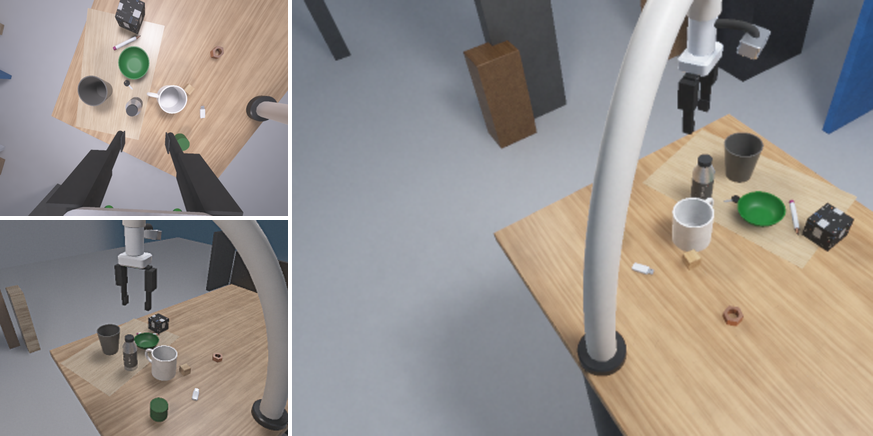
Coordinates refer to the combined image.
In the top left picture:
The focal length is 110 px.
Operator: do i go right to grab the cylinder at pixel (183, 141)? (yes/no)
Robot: Yes
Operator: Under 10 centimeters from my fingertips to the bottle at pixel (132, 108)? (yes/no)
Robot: No
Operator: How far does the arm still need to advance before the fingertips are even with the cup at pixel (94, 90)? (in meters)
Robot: ~0.232 meters
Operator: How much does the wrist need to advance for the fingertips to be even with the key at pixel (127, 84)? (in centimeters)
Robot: ~24.7 centimeters
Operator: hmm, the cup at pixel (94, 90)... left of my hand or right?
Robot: Left
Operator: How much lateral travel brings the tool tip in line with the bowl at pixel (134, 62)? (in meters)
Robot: Left 0.042 meters
